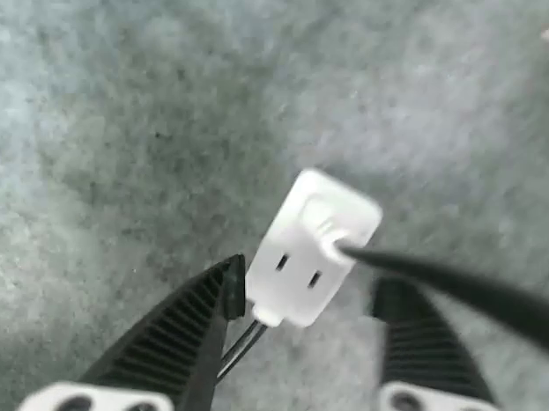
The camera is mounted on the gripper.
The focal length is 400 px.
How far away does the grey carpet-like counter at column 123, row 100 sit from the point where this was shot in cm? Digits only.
15
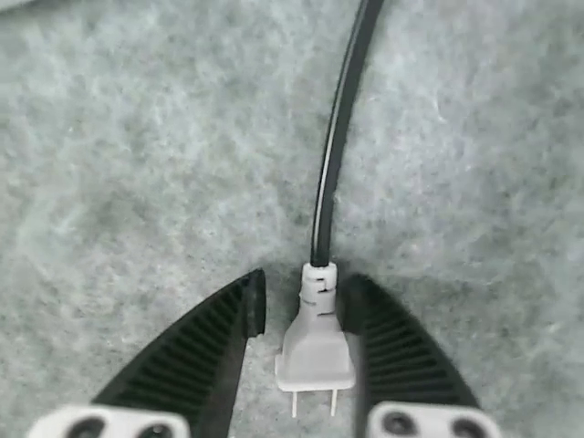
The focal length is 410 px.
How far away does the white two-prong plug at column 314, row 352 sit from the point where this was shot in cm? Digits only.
12
